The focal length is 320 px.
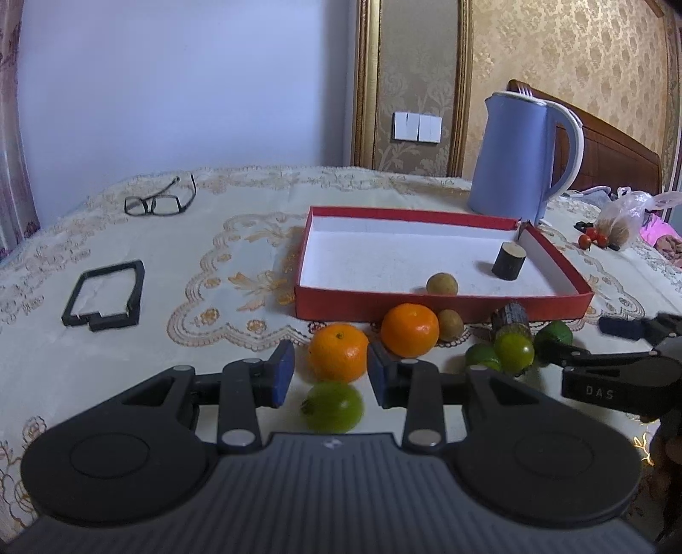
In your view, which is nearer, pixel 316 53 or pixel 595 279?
pixel 595 279

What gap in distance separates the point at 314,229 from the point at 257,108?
684 mm

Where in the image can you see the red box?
(443, 304)

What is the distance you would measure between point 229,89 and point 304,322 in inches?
34.53

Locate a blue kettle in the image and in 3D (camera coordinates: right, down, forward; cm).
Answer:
[518, 158], at (30.7, -18.2, 43.3)

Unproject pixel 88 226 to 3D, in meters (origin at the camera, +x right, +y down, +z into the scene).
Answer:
(-0.420, -0.074, 0.427)

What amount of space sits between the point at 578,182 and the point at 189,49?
1.630m

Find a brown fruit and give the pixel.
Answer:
[450,324]

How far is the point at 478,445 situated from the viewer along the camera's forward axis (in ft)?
0.175

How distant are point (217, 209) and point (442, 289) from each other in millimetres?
373

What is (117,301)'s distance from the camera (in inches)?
10.59

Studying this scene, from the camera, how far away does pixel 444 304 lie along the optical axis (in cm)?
25.0

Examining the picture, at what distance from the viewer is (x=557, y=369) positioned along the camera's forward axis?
0.210m

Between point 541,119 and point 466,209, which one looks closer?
point 541,119

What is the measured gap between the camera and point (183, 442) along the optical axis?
54 mm

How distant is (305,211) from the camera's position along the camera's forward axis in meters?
0.480

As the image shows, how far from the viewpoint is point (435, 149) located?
3.194ft

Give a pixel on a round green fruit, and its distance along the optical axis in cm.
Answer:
(333, 407), 15.7 cm

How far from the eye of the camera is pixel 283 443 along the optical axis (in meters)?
0.059

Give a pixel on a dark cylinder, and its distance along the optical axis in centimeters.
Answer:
[508, 266], 32.1 centimeters

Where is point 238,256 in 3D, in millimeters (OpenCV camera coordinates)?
(-107, -14, 354)

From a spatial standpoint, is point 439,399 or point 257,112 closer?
point 439,399
